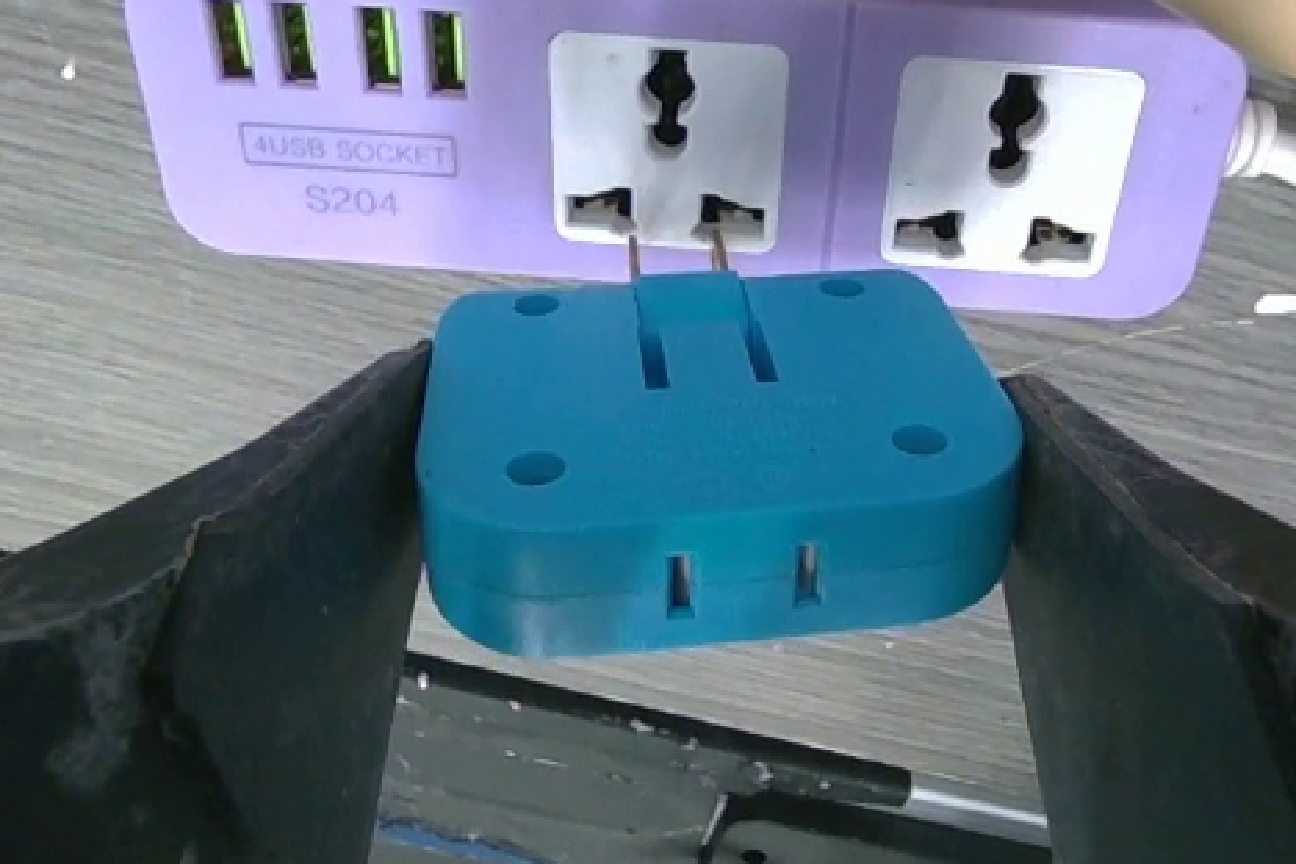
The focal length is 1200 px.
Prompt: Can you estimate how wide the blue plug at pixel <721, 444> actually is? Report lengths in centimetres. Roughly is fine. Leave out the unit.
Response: 6

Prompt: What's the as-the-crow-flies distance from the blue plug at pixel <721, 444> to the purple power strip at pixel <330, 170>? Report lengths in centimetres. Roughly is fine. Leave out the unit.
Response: 9

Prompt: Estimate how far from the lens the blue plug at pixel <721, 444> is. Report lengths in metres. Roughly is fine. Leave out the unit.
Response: 0.12

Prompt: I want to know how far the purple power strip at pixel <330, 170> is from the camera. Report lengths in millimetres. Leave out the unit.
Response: 180

